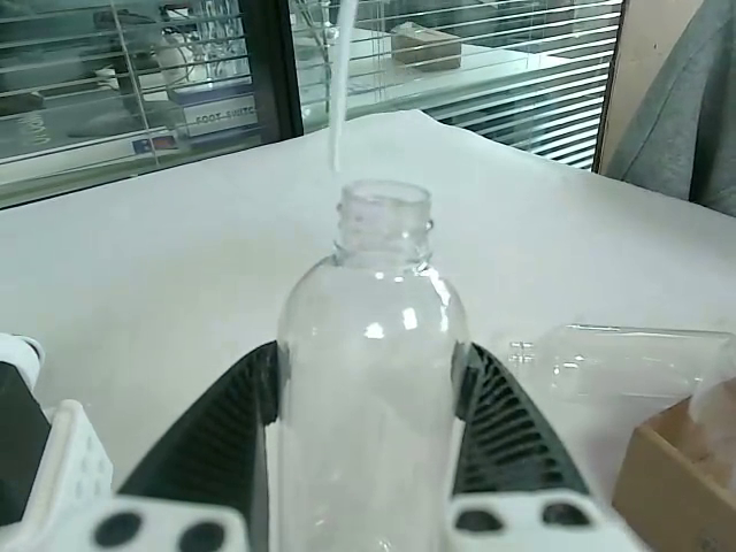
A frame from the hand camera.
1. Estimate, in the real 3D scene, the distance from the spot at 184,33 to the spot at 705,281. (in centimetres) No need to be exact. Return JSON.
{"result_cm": 74}
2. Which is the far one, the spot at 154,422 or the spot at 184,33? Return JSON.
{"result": "spot at 184,33"}
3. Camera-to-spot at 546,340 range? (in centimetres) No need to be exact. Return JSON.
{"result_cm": 34}
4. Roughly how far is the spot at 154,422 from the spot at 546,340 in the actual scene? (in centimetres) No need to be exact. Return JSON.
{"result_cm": 24}
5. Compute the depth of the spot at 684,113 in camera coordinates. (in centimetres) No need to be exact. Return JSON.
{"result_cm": 45}
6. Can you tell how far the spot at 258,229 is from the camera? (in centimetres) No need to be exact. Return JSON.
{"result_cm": 49}
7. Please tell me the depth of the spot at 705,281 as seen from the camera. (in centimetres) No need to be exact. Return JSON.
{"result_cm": 38}
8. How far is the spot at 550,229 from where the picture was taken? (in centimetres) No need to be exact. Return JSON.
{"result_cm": 46}
